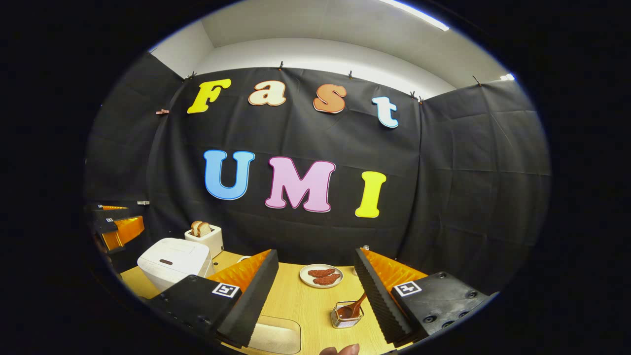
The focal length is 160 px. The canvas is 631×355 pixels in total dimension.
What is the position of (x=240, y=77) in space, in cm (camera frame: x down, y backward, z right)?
(-79.6, -74.7, -51.9)

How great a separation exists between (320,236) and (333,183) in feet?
1.147

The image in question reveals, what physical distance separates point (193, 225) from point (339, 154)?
88.0 centimetres

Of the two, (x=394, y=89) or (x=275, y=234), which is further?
(x=394, y=89)

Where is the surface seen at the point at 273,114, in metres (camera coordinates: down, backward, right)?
(-0.431, -0.805, -0.245)

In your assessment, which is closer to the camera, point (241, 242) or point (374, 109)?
point (241, 242)

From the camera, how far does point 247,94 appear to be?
0.766m

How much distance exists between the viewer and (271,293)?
0.450 meters

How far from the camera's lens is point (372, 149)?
2.961ft

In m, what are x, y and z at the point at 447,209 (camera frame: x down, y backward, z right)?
(0.193, -0.690, 0.786)

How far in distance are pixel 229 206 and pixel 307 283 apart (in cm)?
60.8

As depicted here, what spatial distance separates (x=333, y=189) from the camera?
859 millimetres

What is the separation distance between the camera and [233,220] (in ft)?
2.572

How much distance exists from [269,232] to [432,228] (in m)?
0.987

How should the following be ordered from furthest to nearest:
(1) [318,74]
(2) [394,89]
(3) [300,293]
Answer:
1. (2) [394,89]
2. (1) [318,74]
3. (3) [300,293]

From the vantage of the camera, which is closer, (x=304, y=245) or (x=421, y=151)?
(x=304, y=245)

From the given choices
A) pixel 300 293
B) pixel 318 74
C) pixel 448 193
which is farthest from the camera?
pixel 318 74

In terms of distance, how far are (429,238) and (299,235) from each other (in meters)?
0.809

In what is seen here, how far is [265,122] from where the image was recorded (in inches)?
31.46

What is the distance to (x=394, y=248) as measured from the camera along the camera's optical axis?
90.3cm

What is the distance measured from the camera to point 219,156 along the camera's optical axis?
0.753 meters

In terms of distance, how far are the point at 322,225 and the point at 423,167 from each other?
822mm

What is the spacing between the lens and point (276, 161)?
0.817 m
